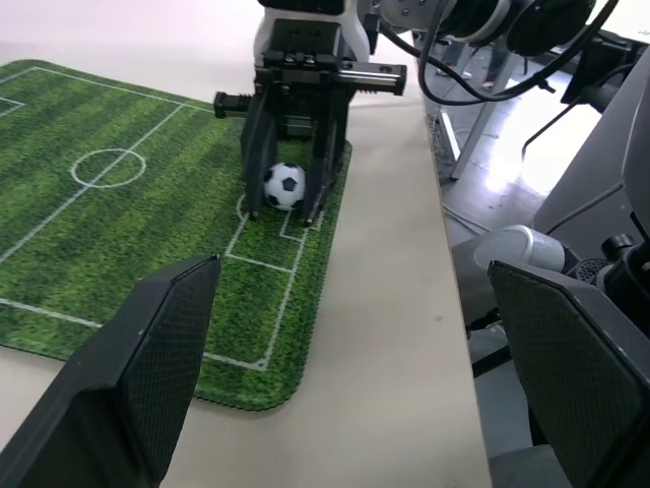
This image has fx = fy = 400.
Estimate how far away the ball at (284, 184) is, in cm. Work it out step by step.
Actual size ≈ 2.2 cm
Edges: (284, 163), (284, 209)
Size in pixels = 209 - 163 = 46 px
Distance = focal length × actual size / size in pixels = 400 × 2.2 / 46 = 19.1 cm
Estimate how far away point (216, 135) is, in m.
0.242
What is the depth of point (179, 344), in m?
0.076
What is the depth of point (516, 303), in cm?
9.1
